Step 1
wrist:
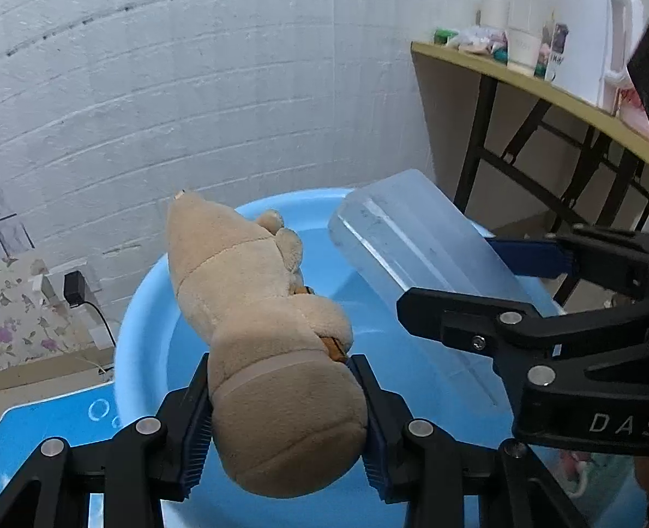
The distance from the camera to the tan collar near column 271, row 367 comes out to 0.082m.
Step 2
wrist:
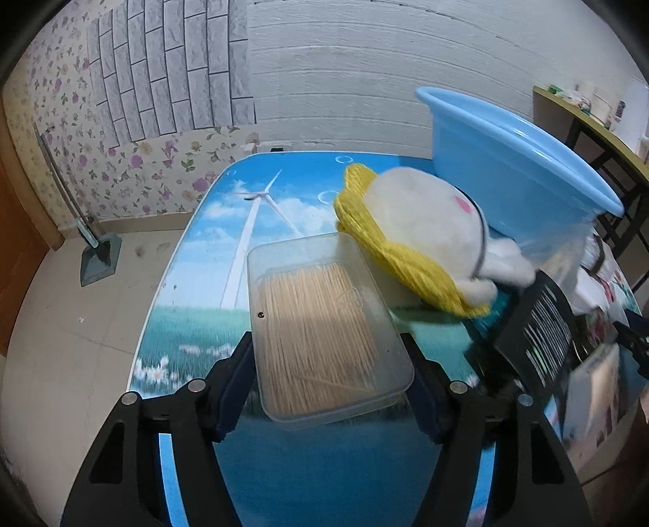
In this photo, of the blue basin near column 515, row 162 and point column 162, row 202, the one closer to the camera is the blue basin near column 515, row 162.
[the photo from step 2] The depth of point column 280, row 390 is 0.085m.
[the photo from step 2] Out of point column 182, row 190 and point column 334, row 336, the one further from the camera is point column 182, row 190.
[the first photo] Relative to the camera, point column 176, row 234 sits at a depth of 0.116m.
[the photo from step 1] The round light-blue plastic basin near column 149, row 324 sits 0.165m from the camera.
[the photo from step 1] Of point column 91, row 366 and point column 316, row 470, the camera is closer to point column 316, row 470.
